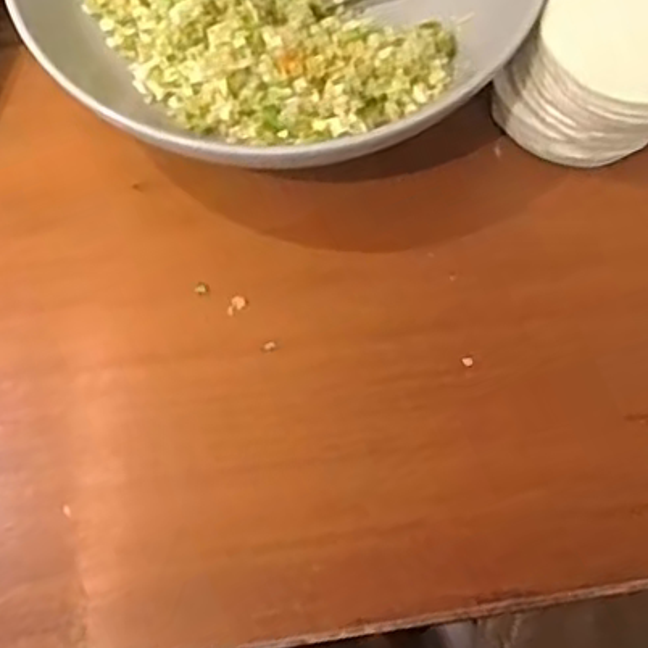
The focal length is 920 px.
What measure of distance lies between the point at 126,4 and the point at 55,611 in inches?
8.57

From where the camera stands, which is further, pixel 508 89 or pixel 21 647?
pixel 508 89

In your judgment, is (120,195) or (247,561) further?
(120,195)

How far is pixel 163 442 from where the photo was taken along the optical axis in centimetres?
31.4

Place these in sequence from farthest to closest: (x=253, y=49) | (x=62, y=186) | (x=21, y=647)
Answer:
(x=62, y=186), (x=253, y=49), (x=21, y=647)

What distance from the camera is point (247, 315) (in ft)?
1.075

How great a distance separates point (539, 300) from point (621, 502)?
0.074 metres

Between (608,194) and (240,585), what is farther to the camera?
(608,194)

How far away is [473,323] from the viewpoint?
327mm

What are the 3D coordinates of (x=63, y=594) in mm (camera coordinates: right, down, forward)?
(-83, 85, 297)

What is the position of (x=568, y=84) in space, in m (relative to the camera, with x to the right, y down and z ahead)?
(0.084, -0.082, 0.310)

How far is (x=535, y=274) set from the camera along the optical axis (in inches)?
13.12

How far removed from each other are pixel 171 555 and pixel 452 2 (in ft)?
0.757

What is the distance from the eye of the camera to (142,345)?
0.326 meters

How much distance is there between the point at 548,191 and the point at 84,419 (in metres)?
0.189

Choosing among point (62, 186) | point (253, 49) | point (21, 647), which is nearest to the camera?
point (21, 647)

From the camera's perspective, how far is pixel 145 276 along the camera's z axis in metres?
0.336

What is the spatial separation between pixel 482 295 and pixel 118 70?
0.159m

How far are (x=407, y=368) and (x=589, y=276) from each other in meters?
0.076

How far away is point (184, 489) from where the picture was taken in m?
0.309

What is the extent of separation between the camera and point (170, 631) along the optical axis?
29.5cm

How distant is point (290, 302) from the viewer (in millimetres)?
327

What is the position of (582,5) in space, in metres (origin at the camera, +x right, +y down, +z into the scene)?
(0.090, -0.111, 0.312)
